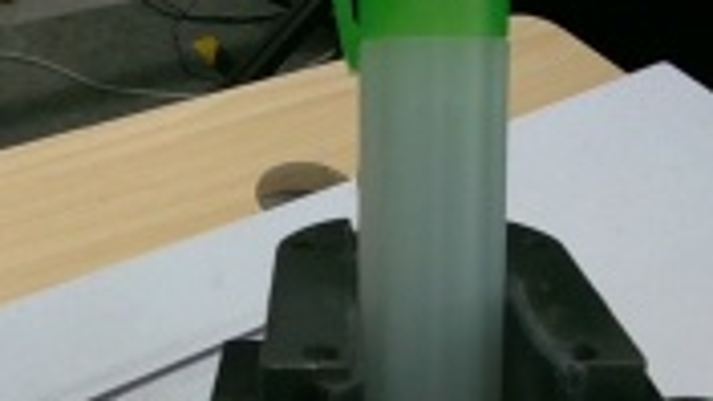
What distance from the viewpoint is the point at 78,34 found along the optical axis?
1.584 metres

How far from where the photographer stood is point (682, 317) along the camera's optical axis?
359 millimetres

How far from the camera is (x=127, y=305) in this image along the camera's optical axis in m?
0.304

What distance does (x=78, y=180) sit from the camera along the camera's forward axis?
37.5 centimetres

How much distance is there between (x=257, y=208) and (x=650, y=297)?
0.170 meters

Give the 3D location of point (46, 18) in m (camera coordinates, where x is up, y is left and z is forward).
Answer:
(0.330, 0.563, 1.597)

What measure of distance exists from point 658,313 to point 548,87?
0.191 meters

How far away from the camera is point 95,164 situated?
0.386 metres

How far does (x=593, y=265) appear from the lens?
37.1cm

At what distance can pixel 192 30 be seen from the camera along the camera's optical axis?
166.7 cm

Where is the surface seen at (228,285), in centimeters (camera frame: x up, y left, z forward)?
(-3.1, 4.7, 32.0)

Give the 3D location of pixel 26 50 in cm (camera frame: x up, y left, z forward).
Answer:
(25.7, 56.8, 151.1)

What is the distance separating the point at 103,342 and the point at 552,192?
213mm

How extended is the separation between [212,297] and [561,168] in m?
0.188

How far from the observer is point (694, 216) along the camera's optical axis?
0.410 metres

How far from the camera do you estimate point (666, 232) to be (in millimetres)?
398
